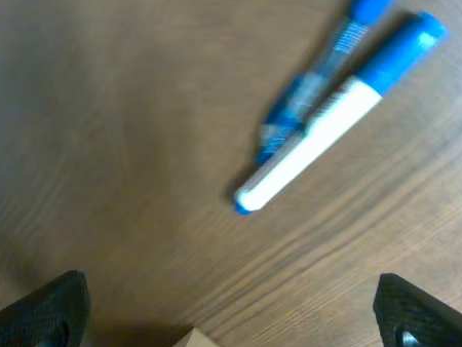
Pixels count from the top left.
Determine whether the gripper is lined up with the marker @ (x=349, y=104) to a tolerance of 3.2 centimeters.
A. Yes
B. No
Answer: B. No
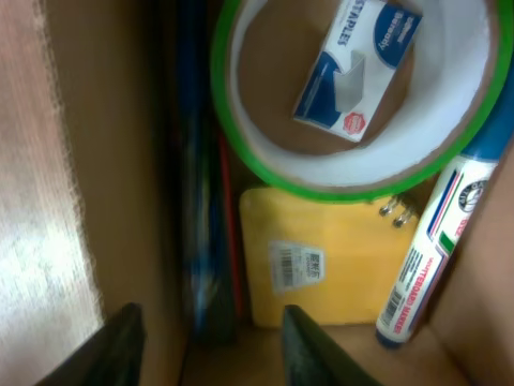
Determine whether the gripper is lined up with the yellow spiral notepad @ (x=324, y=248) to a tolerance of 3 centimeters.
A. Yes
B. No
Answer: B. No
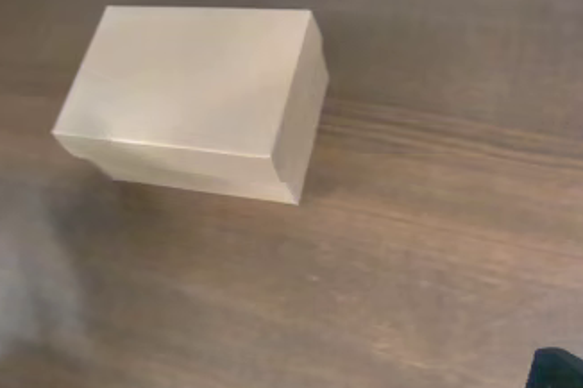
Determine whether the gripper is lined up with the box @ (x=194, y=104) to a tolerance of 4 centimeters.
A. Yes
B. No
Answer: B. No
